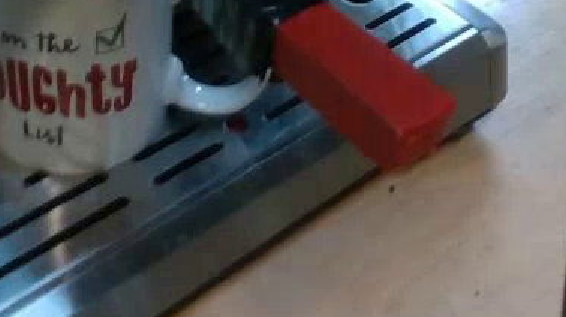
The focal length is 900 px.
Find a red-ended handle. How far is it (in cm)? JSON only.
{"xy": [378, 100], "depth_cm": 21.5}
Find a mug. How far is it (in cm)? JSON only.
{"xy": [68, 21], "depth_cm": 32.0}
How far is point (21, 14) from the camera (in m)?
0.32
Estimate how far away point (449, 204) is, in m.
0.45
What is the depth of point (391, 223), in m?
0.43
